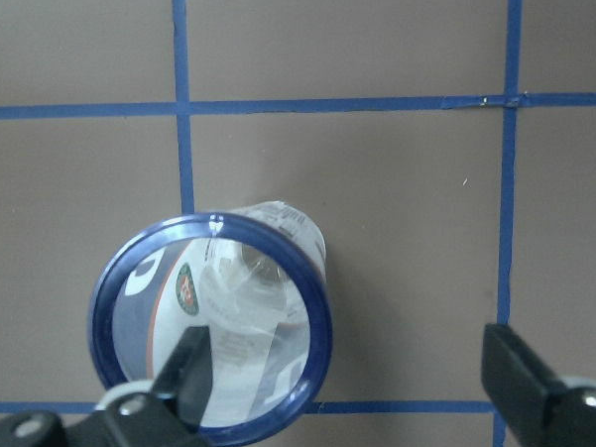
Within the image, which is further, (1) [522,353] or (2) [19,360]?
(2) [19,360]

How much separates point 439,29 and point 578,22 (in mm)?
101

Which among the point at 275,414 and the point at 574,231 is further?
the point at 574,231

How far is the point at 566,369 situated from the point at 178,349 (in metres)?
0.34

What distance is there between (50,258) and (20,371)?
96 mm

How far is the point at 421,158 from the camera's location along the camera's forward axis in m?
0.34

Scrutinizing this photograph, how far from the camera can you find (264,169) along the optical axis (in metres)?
0.35

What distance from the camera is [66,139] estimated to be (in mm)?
358

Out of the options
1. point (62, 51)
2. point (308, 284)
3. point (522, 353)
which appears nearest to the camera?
point (522, 353)

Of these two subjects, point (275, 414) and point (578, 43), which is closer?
point (275, 414)

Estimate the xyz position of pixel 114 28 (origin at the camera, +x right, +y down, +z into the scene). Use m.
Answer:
(-0.136, -0.145, 0.349)

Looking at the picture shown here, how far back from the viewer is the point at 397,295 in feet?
1.16

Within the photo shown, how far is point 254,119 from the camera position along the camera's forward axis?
0.35 m

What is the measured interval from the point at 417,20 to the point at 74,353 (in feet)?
1.20

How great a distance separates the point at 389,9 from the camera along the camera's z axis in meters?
0.34

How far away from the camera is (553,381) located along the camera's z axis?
0.358ft

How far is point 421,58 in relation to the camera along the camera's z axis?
33.9 centimetres

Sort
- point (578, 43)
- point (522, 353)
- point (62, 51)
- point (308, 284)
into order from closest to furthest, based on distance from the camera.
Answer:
point (522, 353) < point (308, 284) < point (578, 43) < point (62, 51)

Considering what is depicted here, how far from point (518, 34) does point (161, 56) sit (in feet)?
0.86

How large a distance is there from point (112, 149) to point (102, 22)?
0.307 feet

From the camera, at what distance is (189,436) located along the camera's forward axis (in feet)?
0.28

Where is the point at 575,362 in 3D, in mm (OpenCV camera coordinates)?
(215, 107, 351)

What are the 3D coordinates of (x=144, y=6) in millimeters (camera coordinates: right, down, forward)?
(-113, -161, 347)
